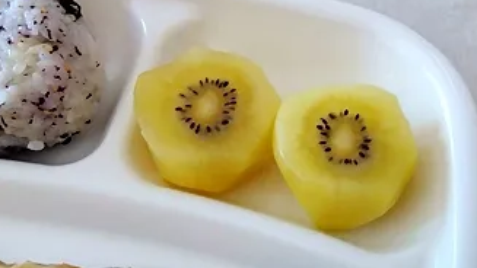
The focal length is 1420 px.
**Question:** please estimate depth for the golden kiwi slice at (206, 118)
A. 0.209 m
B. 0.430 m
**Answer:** B

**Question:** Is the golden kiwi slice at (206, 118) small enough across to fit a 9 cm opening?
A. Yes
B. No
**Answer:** A

